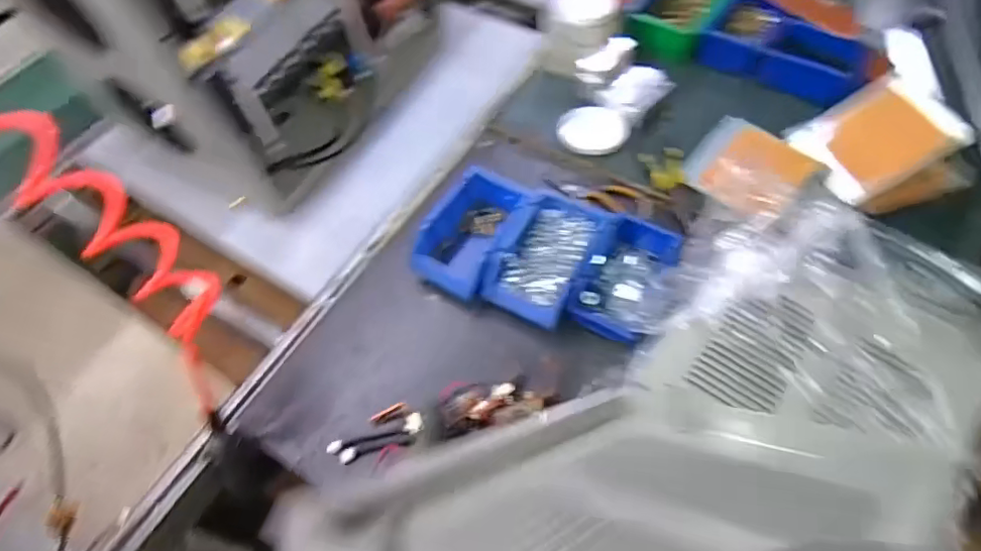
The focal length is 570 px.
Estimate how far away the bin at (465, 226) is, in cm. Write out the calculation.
Endpoints: (498, 175), (434, 287)
True span ≈ 18.9 cm
Span in pixels = √((498 − 434)² + (287 − 175)²) = 129 px
Depth = focal length × true span ÷ span in pixels = 570 × 18.9 ÷ 129 = 83.5 cm
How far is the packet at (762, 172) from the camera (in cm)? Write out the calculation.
Endpoints: (698, 144), (792, 198)
True span ≈ 17.1 cm
Span in pixels = √((792 − 698)² + (198 − 144)²) = 108 px
Depth = focal length × true span ÷ span in pixels = 570 × 17.1 ÷ 108 = 90.2 cm
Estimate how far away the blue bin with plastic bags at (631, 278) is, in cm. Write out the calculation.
Endpoints: (649, 222), (602, 337)
True span ≈ 17.3 cm
Span in pixels = √((649 − 602)² + (337 − 222)²) = 124 px
Depth = focal length × true span ÷ span in pixels = 570 × 17.3 ÷ 124 = 79.5 cm
